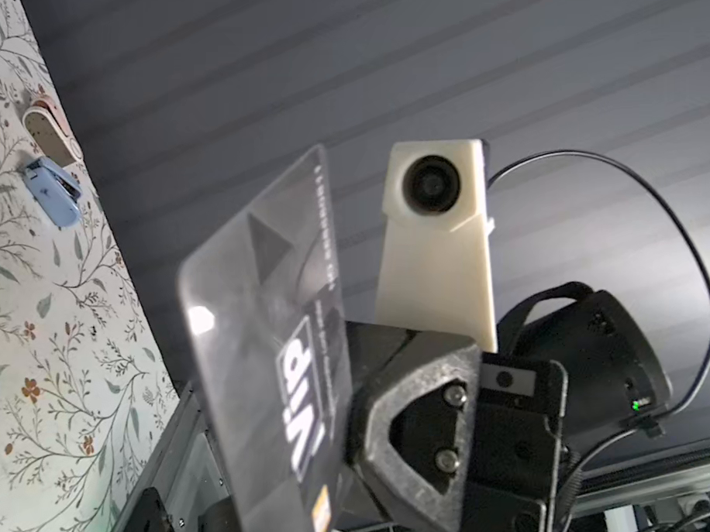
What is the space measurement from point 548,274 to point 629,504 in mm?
290

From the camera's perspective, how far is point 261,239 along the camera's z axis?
8.2cm

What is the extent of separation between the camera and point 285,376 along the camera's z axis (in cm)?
9.2

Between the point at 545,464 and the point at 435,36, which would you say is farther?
the point at 435,36

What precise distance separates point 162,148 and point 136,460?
34.6 cm

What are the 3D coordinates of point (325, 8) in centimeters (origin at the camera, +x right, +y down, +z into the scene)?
(-4.0, -26.8, 60.4)

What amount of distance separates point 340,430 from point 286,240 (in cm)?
5.7

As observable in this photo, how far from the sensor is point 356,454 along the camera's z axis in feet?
0.449

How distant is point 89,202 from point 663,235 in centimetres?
65.2

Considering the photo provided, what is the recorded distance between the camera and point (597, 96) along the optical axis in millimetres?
648

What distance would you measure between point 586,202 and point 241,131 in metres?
0.404

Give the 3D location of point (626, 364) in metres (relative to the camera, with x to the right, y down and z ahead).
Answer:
(0.115, 0.042, 0.260)

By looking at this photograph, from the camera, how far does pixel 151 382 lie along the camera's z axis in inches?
21.98

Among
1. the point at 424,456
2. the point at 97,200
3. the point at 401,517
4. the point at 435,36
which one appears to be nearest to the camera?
the point at 401,517

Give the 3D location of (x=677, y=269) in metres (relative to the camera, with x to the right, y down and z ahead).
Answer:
(0.356, 0.006, 0.694)

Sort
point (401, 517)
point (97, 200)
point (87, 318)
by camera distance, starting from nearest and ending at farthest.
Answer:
point (401, 517) < point (87, 318) < point (97, 200)

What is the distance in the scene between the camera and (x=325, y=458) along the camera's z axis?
0.115 meters

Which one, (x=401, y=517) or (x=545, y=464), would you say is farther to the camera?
(x=545, y=464)

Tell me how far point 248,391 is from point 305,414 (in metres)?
0.025

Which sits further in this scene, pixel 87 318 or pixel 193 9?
pixel 193 9

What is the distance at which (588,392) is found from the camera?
262mm

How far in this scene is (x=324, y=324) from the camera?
109 mm

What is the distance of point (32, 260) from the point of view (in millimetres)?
398
